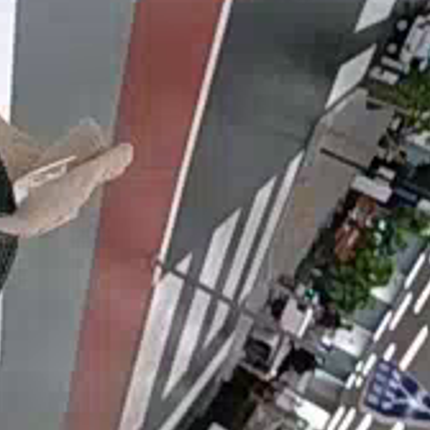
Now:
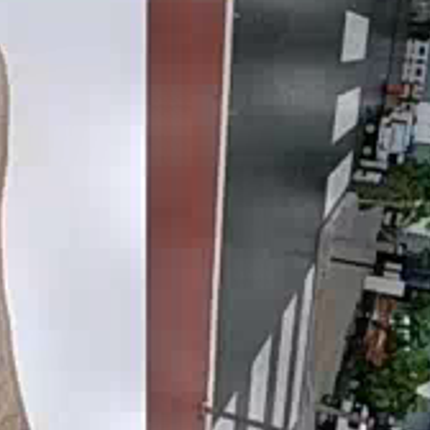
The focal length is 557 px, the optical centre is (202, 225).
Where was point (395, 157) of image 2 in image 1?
[418, 62]
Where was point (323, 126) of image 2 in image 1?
[349, 10]
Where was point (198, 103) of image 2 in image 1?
out of view
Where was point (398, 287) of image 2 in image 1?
[384, 194]
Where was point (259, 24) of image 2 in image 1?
out of view
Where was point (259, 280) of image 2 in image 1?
[239, 153]
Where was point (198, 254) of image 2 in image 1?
[178, 113]
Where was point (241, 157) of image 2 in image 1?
[247, 23]
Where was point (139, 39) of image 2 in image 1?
out of view
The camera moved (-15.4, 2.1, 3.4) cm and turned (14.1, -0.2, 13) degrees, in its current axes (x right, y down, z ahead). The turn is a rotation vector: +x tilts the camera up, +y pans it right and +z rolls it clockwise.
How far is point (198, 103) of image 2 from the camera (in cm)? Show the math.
Match in image 1: out of view, so can't triangulate
Depth by eye ≈ 282.7 cm
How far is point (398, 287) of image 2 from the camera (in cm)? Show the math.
Match in image 1: (384, 194)
Lens distortion: small
Without the rotation = (384, 194) rotated by (-14.1, 0.2, -13) degrees = (391, 290)
Disparity in x = 391 - 398 = -7 px, too small to triangulate
Depth by eye ≈ 1354.9 cm
